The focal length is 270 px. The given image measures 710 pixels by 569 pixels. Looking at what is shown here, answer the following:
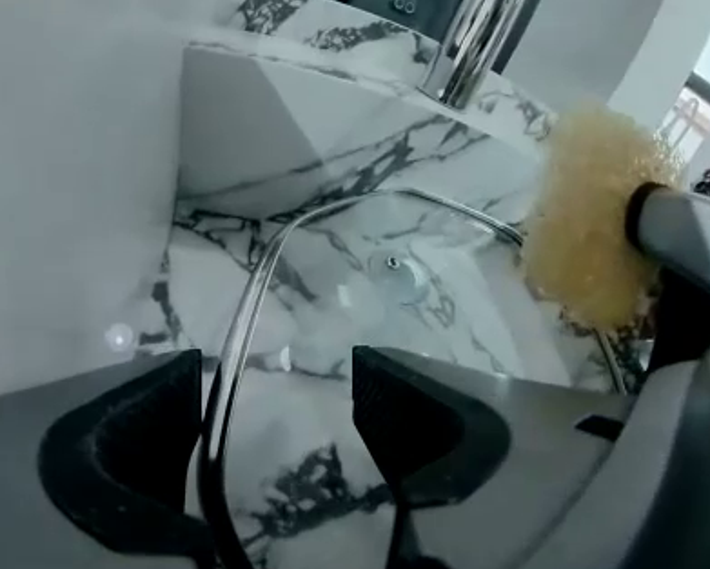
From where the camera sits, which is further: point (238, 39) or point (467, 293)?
point (467, 293)

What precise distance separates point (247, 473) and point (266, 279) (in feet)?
0.40

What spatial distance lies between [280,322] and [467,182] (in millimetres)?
195

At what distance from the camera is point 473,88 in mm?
185

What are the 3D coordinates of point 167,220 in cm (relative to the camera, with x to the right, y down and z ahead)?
(-13.2, -4.1, 16.0)

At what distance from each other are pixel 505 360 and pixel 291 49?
1.040 ft

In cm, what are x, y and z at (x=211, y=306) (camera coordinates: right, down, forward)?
(-9.2, 1.8, 16.5)

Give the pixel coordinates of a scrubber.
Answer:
(587, 220)

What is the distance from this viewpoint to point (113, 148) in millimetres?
60

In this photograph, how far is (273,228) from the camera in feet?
0.74

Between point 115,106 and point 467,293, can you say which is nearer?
point 115,106

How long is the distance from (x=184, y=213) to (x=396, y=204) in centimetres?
18.5

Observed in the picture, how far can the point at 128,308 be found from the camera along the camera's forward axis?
11.3 cm

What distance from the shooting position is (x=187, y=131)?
13.7 cm

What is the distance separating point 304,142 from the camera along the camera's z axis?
0.550 ft

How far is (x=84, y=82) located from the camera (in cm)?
3.3

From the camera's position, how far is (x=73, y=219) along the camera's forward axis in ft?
0.16

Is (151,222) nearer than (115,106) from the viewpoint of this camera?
No

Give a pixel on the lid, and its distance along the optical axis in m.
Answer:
(320, 295), 0.210 m
